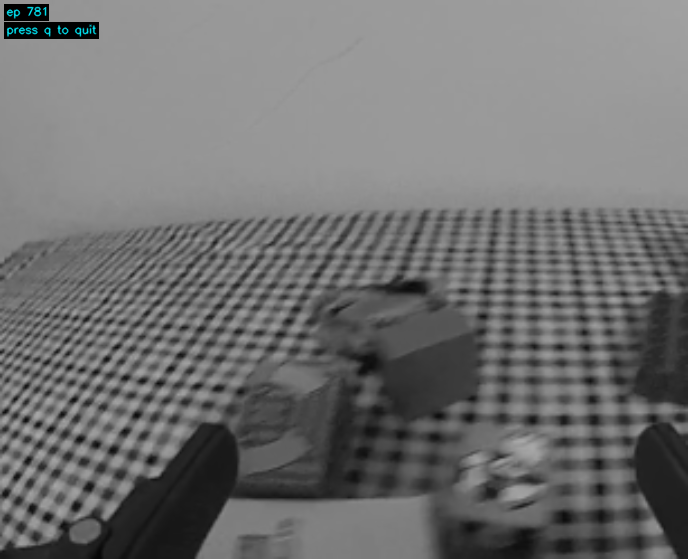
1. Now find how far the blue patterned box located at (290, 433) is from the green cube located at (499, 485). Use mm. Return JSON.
{"result_mm": 74}
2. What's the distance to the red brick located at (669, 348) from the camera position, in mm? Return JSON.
{"result_mm": 177}
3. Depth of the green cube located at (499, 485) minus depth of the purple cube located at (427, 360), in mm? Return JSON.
{"result_mm": -55}
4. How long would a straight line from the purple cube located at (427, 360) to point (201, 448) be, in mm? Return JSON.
{"result_mm": 110}
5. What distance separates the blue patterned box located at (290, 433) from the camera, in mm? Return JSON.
{"result_mm": 165}
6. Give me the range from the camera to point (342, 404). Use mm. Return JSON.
{"result_mm": 185}
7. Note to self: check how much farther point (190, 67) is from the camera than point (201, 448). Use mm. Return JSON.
{"result_mm": 267}
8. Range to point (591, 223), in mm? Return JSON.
{"result_mm": 321}
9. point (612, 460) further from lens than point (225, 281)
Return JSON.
{"result": false}
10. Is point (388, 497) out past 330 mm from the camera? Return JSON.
{"result": false}
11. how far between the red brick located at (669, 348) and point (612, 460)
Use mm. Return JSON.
{"result_mm": 60}
